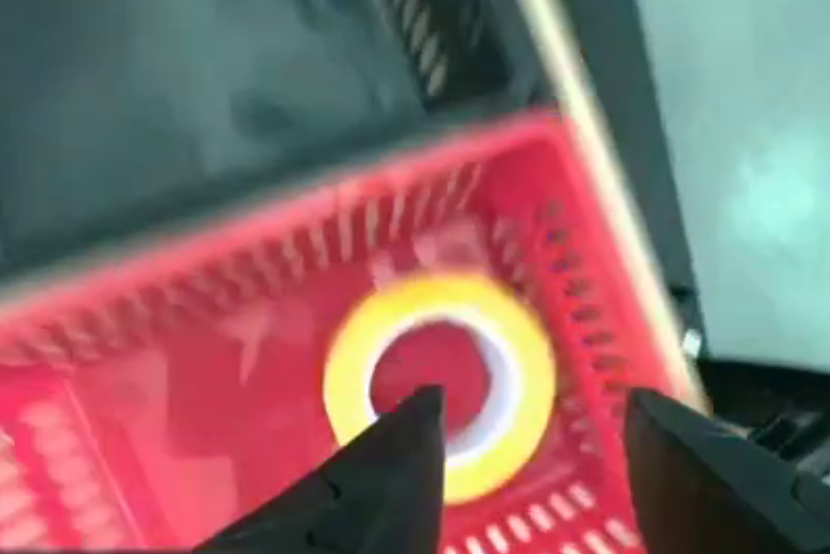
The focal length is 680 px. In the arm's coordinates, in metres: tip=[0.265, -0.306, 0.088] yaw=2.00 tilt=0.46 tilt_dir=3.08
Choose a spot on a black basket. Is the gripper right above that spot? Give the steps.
Black basket: at (61, 103)
Spot straight below the gripper: (439, 379)
Offset right in the picture ≈ -0.105 m
Offset up in the picture ≈ 0.076 m
Picture right, in the arm's axes = (cos(yaw), sin(yaw)) = (cos(2.00), sin(2.00)) = (-0.416, 0.909)
Picture up, in the arm's axes = (-sin(yaw), cos(yaw)) = (-0.909, -0.416)
Move = offset right × picture right + offset up × picture up = -0.105 × (-0.416, 0.909) + 0.076 × (-0.909, -0.416) = (-0.025, -0.127) m
Target = tip + move = (0.265, -0.306) + (-0.025, -0.127) = (0.240, -0.433) m
Length of the move = √((-0.025)² + (-0.127)²) = 0.129 m
Lined up (within 0.02 m)? 0.129 ≥ 0.02, so no
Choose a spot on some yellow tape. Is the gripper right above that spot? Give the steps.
Yellow tape: at (460, 300)
Spot straight below the gripper: (439, 379)
Offset right in the picture ≈ 0.001 m
Offset up in the picture ≈ 0.022 m
Picture right, in the arm's axes = (cos(yaw), sin(yaw)) = (cos(2.00), sin(2.00)) = (-0.416, 0.909)
Picture up, in the arm's axes = (-sin(yaw), cos(yaw)) = (-0.909, -0.416)
Move = offset right × picture right + offset up × picture up = 0.001 × (-0.416, 0.909) + 0.022 × (-0.909, -0.416) = (-0.020, -0.008) m
Target = tip + move = (0.265, -0.306) + (-0.020, -0.008) = (0.245, -0.314) m
Length of the move = √((-0.020)² + (-0.008)²) = 0.022 m
Lined up (within 0.02 m)? 0.022 ≥ 0.02, so no
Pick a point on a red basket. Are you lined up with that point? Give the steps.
Red basket: at (102, 421)
Spot straight below the gripper: (439, 379)
Offset right in the picture ≈ -0.093 m
Offset up in the picture ≈ -0.011 m
Picture right, in the arm's axes = (cos(yaw), sin(yaw)) = (cos(2.00), sin(2.00)) = (-0.416, 0.909)
Picture up, in the arm's axes = (-sin(yaw), cos(yaw)) = (-0.909, -0.416)
Move = offset right × picture right + offset up × picture up = -0.093 × (-0.416, 0.909) + (-0.011) × (-0.909, -0.416) = (0.049, -0.080) m
Target = tip + move = (0.265, -0.306) + (0.049, -0.080) = (0.314, -0.386) m
Length of the move = √(0.049² + (-0.080)²) = 0.094 m
Lined up (within 0.02 m)? 0.094 ≥ 0.02, so no
